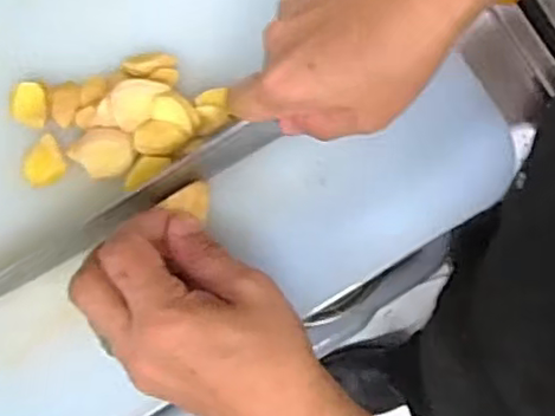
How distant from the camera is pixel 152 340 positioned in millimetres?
352

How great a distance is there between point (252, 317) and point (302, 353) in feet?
0.101

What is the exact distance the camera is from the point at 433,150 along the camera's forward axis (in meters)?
0.442

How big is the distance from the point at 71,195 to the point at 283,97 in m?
0.157

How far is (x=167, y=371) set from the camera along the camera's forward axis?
35.8 centimetres

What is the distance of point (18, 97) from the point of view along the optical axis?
439 mm

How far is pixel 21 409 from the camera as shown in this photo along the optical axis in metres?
0.430

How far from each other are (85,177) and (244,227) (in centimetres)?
9.7

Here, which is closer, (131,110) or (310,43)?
(310,43)

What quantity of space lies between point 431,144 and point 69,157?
0.703ft

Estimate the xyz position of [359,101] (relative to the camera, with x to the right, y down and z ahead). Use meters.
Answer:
(0.040, -0.052, 0.353)

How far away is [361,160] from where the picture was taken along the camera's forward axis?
444 mm

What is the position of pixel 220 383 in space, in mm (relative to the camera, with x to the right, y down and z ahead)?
(-25, 81, 354)

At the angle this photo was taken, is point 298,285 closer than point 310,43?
No

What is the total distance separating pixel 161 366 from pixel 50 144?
0.528 feet

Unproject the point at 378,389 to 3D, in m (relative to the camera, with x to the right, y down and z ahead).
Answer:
(0.168, 0.297, 1.235)

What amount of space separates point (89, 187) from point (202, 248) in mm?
94

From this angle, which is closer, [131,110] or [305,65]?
[305,65]

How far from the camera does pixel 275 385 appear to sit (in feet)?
1.154

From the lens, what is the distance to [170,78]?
0.434 meters

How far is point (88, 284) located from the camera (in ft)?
1.217
